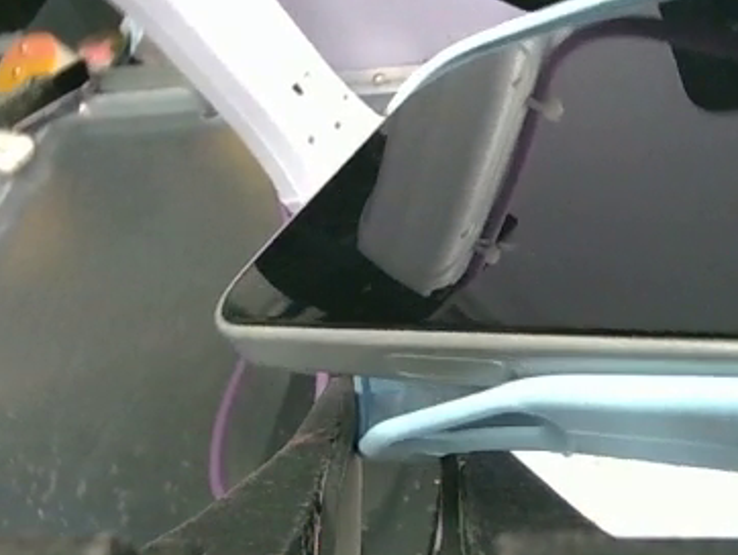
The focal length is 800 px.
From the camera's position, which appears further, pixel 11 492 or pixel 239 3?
pixel 11 492

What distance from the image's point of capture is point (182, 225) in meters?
0.725

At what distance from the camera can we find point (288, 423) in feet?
1.829

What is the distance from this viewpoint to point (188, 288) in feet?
2.202

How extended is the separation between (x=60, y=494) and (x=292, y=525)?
55.7 cm

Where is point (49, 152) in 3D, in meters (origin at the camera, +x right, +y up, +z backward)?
(-0.330, 0.130, -0.865)

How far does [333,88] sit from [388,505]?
0.253 meters

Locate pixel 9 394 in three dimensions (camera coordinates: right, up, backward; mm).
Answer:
(-286, -94, -662)

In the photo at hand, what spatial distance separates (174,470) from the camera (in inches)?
22.16

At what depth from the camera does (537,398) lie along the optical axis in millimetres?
87

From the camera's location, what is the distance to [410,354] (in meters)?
0.103

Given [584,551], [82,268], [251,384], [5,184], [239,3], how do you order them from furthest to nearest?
[5,184], [82,268], [251,384], [239,3], [584,551]

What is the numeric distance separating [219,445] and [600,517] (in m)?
0.263

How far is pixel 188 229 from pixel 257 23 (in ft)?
1.099

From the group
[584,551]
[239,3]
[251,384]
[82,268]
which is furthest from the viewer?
[82,268]

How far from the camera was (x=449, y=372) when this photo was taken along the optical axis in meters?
0.101

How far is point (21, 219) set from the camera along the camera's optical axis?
806 mm

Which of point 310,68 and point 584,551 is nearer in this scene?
point 584,551

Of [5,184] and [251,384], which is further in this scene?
[5,184]

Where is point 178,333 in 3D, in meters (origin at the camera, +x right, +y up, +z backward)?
(-0.148, -0.044, -0.643)

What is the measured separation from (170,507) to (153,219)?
0.952 feet

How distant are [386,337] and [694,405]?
43 mm

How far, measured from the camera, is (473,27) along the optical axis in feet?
2.383
